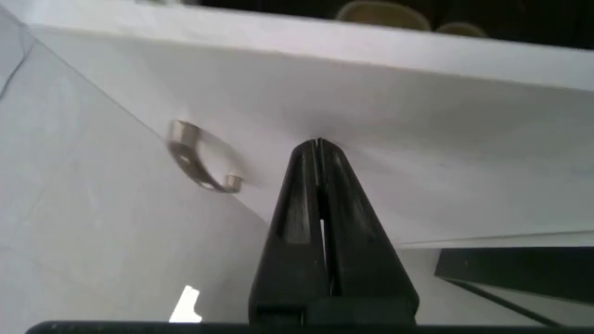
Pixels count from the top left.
Seen from the camera, of point <432, 301> and point <114, 282> the further one is point <432, 301>.
Checking point <423, 283> against point <153, 190>, the one with less depth is point <153, 190>.
The Euclidean distance from point <423, 283> to point <501, 313> measures 9.3 inches.
The real-world distance between point <408, 261> and point <432, 301> is approximately 5.3 inches.
Measured in 3D, the distance from point <114, 282> to point <153, 190> is 8.7 inches.
The camera sees point <501, 313> at a depth of 35.7 inches.
The distance between the camera and point <408, 261> comes out to 37.5 inches.
